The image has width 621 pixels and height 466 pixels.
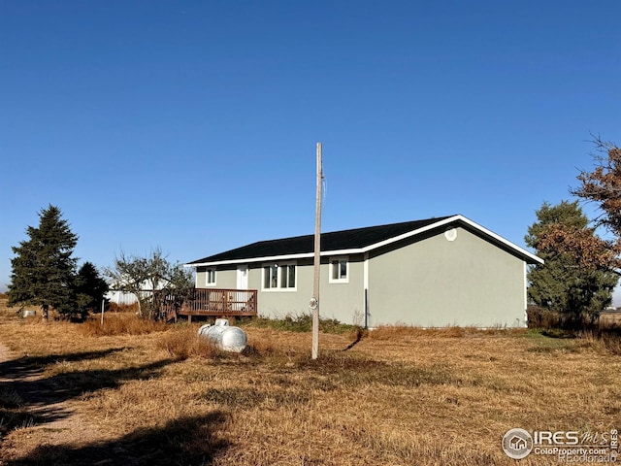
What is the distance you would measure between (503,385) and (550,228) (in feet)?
28.3

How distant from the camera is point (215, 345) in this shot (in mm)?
13828

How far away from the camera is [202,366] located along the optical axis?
11852 millimetres

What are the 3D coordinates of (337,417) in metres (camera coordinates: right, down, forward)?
(0.33, 2.29, 7.31)

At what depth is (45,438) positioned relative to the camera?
21.4 ft

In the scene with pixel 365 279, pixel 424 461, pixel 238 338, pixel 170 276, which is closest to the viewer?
pixel 424 461

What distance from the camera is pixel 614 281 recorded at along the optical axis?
111 ft

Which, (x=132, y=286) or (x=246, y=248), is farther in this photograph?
(x=246, y=248)

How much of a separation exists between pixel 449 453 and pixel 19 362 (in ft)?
34.7

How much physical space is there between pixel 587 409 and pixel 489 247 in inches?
680

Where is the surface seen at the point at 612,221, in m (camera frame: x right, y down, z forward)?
(8.62, -0.32, 16.81)

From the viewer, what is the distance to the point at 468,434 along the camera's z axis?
661cm

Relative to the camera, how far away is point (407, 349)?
51.6 feet

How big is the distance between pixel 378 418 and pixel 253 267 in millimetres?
21969

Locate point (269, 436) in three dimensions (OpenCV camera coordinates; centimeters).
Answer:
(-45, 222, 645)

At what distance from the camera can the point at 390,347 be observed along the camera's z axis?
54.2 ft

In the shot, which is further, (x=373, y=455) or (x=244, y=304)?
(x=244, y=304)

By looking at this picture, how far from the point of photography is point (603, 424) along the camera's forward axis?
23.4 ft

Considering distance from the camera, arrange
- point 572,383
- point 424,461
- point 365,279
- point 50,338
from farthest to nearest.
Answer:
point 365,279 > point 50,338 > point 572,383 > point 424,461

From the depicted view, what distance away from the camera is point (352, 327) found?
21859 millimetres

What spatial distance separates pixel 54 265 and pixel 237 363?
1675 centimetres

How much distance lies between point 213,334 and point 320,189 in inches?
170

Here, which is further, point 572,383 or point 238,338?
point 238,338
